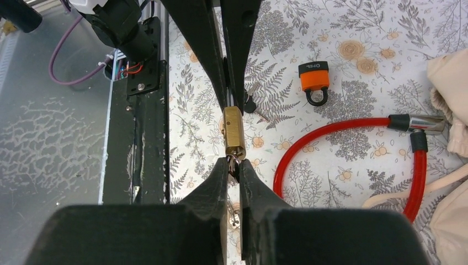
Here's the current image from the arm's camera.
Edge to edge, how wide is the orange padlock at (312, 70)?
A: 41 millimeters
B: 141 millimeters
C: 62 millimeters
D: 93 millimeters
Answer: A
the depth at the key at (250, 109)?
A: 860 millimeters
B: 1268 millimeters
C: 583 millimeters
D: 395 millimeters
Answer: D
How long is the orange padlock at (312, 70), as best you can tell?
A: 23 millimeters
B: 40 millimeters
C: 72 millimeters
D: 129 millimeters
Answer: C
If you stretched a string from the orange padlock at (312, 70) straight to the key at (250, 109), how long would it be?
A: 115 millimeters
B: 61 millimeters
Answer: A
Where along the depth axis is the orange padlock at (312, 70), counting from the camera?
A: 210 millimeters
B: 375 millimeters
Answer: B
